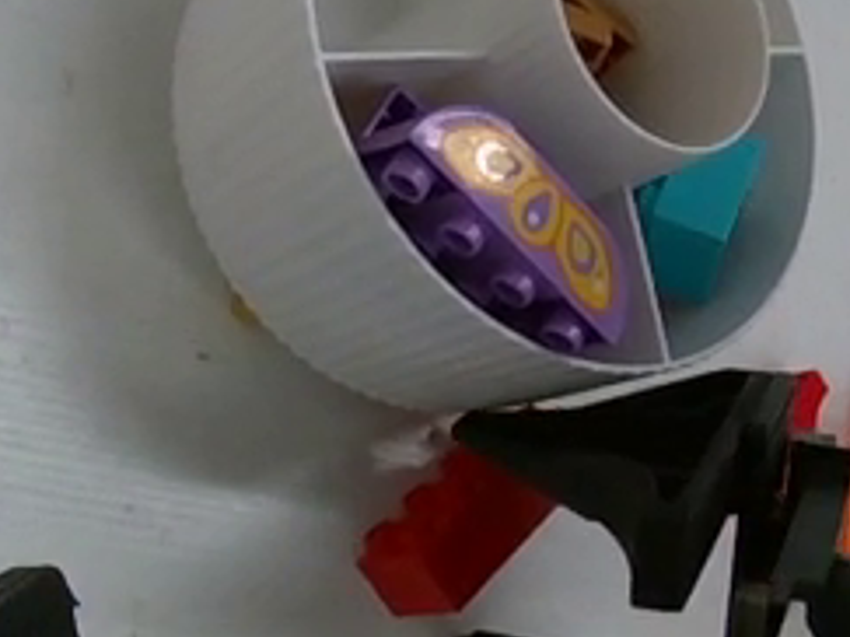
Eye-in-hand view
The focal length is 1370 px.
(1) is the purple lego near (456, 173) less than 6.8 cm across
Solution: yes
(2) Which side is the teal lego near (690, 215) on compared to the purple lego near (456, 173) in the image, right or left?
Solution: right
